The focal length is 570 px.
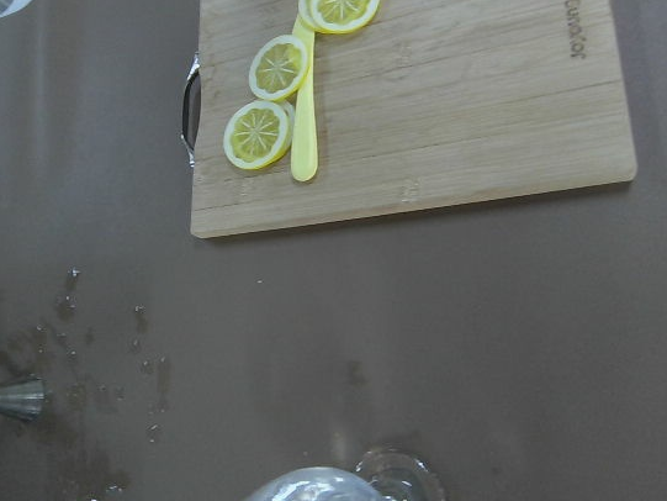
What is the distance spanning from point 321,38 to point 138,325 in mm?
287

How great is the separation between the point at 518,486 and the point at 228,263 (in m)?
0.27

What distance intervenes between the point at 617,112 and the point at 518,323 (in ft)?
0.49

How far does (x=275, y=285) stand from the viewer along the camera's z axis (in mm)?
451

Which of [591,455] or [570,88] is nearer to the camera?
[591,455]

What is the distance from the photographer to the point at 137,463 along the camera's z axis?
46.0 centimetres

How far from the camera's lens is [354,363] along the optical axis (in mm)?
415

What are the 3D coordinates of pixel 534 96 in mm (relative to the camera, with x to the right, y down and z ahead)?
(138, -105, 396)

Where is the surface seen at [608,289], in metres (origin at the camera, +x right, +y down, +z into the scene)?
(0.175, 0.025, 0.368)

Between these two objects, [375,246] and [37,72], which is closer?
[375,246]

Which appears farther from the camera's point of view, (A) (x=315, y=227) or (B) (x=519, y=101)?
(A) (x=315, y=227)

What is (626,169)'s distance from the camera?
1.205ft

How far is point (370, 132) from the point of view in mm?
433

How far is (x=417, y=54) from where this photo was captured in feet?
1.42

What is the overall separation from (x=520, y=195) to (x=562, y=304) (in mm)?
78

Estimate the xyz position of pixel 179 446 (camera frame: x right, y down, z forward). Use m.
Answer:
(-0.123, 0.156, 0.450)

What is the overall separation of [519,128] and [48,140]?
0.46 m

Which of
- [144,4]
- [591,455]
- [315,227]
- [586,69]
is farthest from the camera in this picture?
[144,4]

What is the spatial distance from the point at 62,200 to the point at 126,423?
0.23m

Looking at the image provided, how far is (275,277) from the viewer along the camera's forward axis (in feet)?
1.49

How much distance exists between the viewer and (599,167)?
1.221ft

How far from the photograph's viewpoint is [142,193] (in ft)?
1.71

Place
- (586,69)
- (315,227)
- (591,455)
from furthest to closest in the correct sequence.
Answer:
(315,227) → (586,69) → (591,455)
